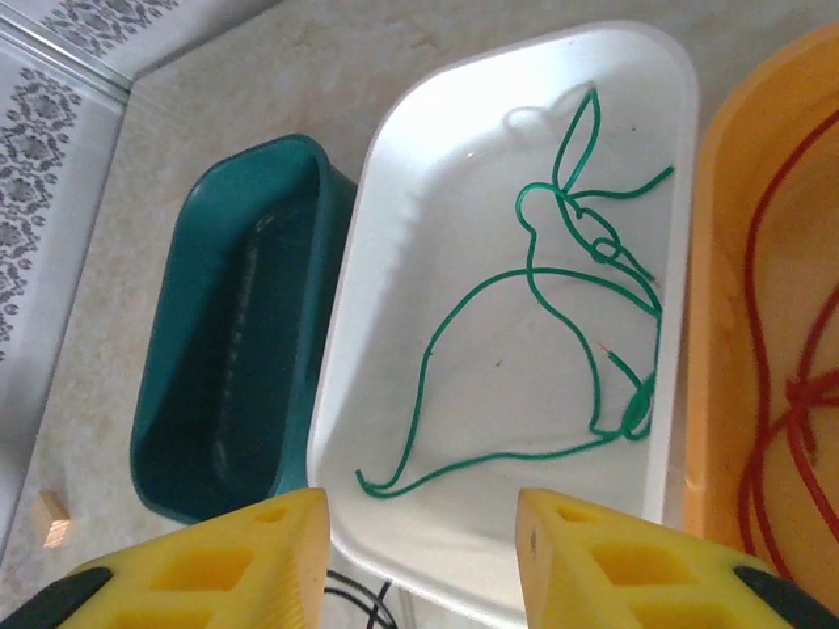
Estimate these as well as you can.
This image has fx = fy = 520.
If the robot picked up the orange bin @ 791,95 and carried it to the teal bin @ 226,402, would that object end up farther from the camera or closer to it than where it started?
farther

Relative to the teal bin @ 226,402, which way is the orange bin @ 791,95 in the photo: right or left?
right

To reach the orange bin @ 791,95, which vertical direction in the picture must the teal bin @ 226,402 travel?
up

